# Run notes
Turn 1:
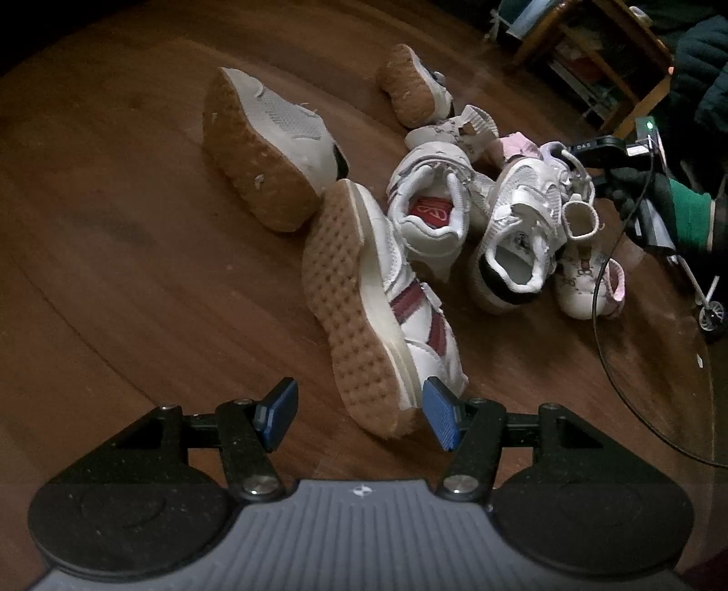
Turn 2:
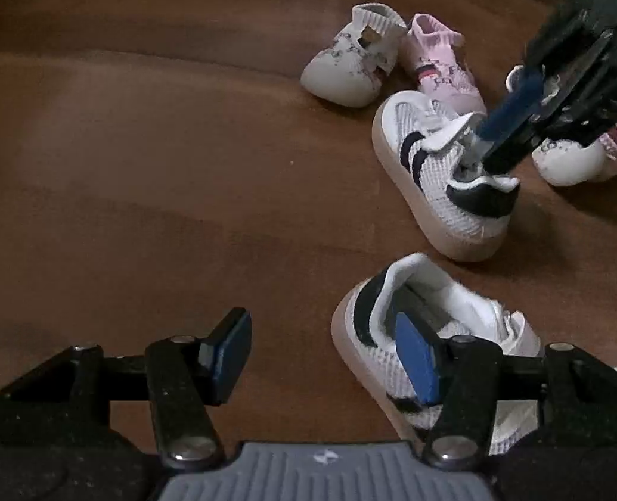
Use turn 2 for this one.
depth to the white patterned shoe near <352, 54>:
14.3 inches
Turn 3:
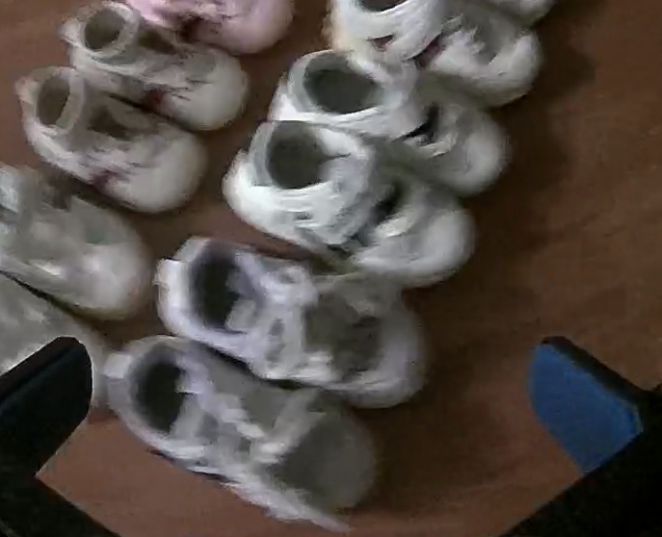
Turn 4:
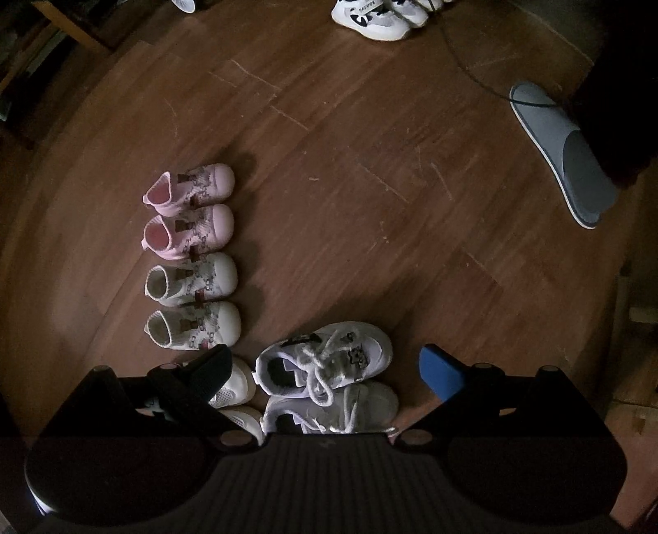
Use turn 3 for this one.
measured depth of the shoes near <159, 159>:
19.3 inches
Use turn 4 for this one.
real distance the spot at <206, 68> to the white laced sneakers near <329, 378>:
23.4 inches
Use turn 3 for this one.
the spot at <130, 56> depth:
19.1 inches
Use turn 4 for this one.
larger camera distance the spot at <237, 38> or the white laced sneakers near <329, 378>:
The spot at <237, 38>
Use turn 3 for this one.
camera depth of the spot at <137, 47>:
19.1 inches
